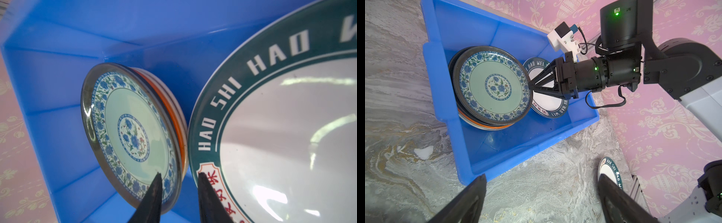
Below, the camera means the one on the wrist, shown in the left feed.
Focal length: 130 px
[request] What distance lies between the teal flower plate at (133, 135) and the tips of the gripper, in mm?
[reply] The teal flower plate at (133, 135) sits 73mm from the gripper's fingertips.
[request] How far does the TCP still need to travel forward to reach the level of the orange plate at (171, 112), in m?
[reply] To be level with the orange plate at (171, 112), the gripper must still advance 0.035m.
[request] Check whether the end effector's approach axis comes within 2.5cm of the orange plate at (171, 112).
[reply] no
